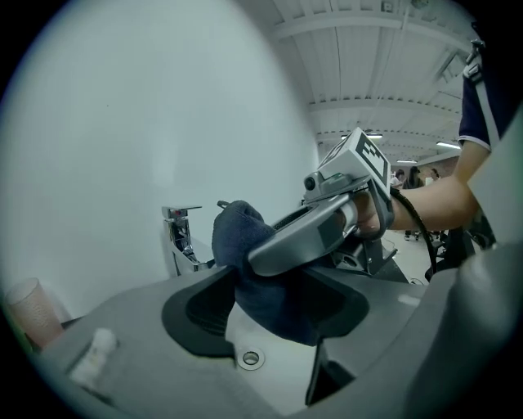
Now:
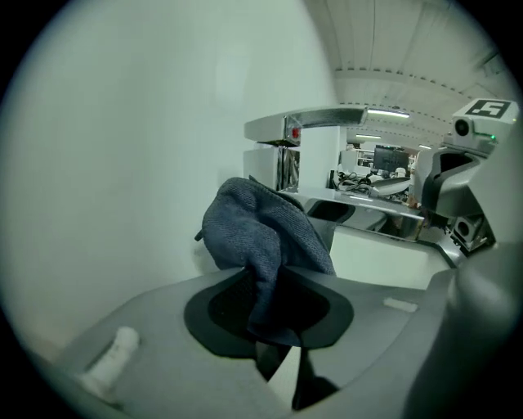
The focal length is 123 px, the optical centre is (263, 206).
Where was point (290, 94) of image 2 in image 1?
[227, 153]
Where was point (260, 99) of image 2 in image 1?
[189, 171]
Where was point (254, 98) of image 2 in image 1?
[184, 173]
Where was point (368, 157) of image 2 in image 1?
hidden
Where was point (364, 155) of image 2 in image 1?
hidden
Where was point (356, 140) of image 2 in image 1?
hidden
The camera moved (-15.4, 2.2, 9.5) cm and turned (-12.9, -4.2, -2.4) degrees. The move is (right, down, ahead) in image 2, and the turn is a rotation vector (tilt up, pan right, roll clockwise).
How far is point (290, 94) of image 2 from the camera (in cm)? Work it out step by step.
In image 1: (227, 153)
Lens distortion: too large to triangulate
Depth by eye ≈ 24.7 cm
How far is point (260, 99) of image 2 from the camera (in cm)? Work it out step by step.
In image 1: (189, 171)
Lens distortion: too large to triangulate
Depth by eye ≈ 16.5 cm
